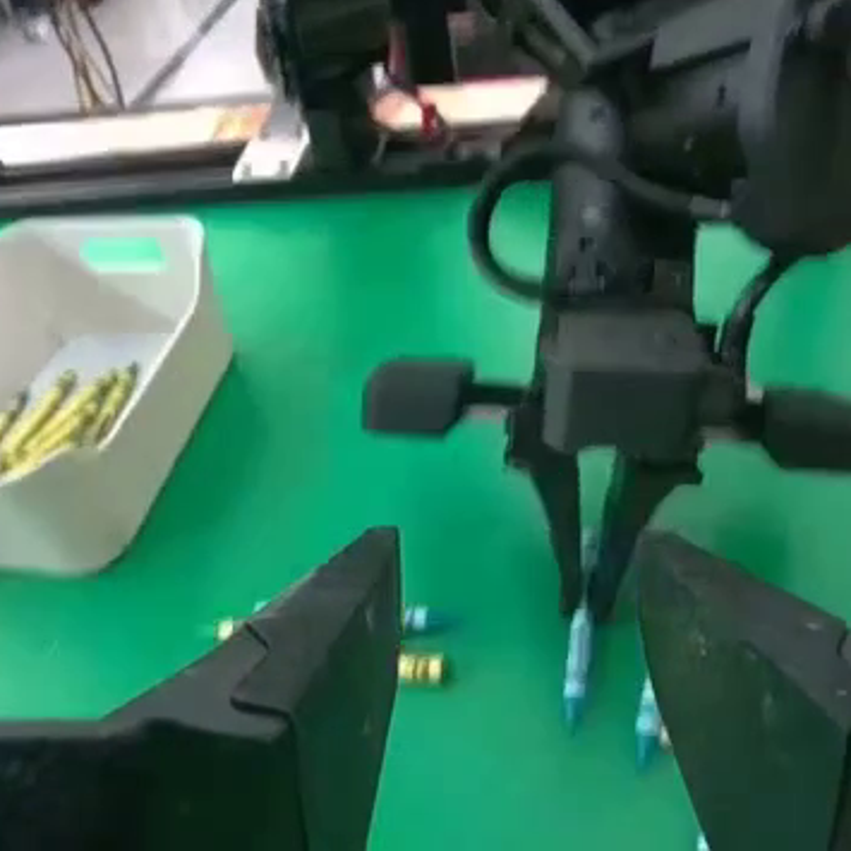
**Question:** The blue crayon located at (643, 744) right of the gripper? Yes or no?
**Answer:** yes

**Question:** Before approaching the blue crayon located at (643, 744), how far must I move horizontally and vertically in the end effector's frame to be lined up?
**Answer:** right: 6.1 centimeters, down: 15.2 centimeters

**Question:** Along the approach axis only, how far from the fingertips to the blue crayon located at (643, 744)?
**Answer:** approx. 13.2 centimeters

